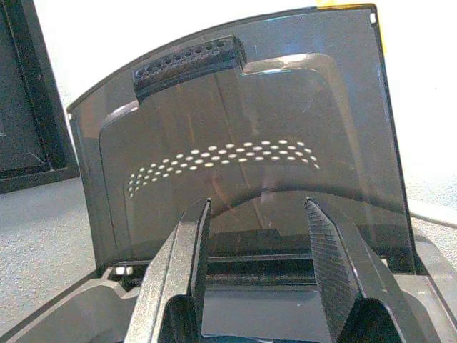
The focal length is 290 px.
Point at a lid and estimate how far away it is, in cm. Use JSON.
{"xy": [258, 114], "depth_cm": 33.3}
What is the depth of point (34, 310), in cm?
35.4
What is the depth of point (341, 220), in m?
0.088
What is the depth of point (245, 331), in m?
0.350
